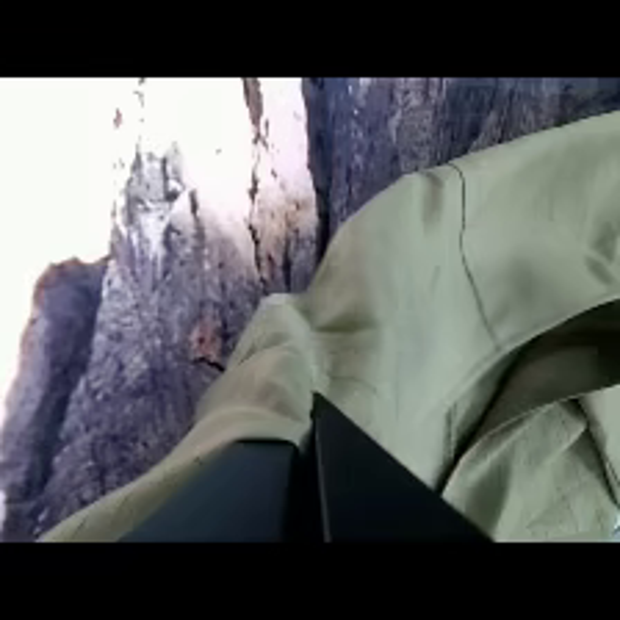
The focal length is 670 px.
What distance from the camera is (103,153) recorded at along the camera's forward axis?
266 mm

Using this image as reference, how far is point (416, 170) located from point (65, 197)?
0.609 feet

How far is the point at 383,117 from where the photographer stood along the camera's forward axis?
1.099 feet

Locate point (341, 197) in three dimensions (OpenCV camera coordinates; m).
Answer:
(0.026, -0.062, 0.337)

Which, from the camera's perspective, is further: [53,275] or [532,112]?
[532,112]

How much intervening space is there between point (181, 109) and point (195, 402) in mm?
136

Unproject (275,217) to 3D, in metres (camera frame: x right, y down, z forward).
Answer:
(-0.007, -0.049, 0.319)

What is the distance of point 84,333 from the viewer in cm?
28.1

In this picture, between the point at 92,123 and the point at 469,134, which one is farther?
the point at 469,134

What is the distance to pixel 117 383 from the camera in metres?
0.296

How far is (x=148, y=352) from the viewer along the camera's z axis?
0.300m

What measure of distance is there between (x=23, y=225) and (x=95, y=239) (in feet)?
0.095

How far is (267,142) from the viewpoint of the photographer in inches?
12.00

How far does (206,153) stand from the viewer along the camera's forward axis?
0.954ft

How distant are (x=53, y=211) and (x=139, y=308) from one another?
0.056 meters

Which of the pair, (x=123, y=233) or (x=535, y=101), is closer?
(x=123, y=233)

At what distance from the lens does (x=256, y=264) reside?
12.61 inches

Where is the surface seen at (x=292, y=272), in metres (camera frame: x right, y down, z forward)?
(0.001, -0.024, 0.332)

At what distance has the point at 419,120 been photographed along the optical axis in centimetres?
34.8

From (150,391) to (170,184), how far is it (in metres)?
0.095

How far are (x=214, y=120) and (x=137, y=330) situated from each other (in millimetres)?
98
